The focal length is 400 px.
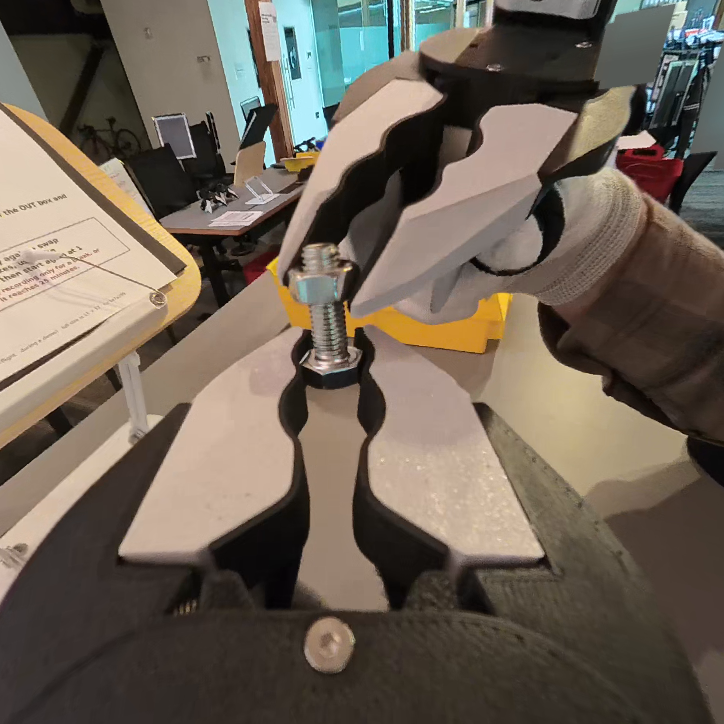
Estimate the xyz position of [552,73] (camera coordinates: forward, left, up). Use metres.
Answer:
(0.144, -0.063, 0.098)

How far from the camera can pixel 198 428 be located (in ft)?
0.27

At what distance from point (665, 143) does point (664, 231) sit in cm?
308.2

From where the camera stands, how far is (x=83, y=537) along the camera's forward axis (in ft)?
0.20

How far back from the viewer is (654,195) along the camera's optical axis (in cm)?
215.0

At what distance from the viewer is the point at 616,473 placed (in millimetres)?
354

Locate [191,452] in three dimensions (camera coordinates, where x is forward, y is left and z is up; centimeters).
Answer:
(7.8, 3.5, -1.8)

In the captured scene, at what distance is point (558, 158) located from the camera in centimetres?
11.8

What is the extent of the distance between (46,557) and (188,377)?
0.49 metres

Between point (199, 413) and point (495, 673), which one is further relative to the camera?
point (199, 413)

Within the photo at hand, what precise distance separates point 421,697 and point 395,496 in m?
0.03

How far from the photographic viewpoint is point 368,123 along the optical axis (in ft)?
0.44

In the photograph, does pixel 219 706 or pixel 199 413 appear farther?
pixel 199 413

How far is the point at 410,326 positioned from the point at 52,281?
14.31 inches

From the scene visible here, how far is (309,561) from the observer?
30.9 centimetres

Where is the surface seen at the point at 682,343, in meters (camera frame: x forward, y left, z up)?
(0.242, -0.177, 0.010)

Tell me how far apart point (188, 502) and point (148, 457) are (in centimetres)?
1.5

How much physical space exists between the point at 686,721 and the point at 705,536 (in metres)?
0.34

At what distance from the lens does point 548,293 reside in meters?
0.24

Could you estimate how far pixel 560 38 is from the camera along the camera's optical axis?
6.44 inches
